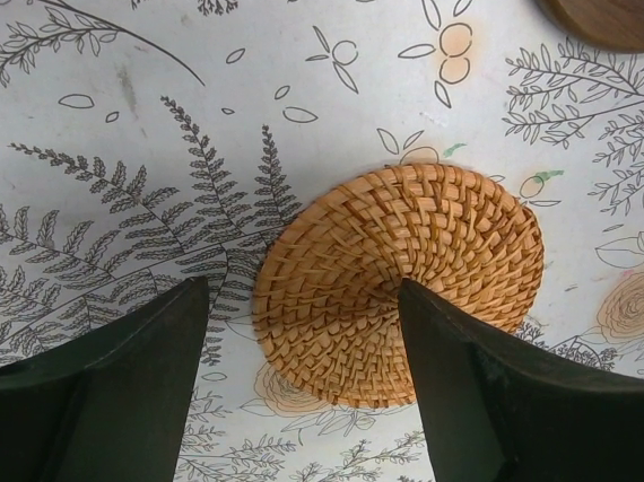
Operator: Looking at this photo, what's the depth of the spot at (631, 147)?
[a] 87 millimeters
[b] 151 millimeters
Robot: b
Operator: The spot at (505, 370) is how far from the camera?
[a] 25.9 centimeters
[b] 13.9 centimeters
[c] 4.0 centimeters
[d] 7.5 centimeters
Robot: d
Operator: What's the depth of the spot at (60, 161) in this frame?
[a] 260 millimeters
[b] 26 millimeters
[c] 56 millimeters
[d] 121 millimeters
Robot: d
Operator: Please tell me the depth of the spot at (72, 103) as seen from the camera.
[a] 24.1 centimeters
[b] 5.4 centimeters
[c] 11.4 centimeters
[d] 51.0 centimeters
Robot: c
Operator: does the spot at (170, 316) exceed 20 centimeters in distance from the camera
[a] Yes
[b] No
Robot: b
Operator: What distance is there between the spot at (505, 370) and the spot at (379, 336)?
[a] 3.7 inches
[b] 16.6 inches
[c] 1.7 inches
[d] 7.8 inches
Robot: a
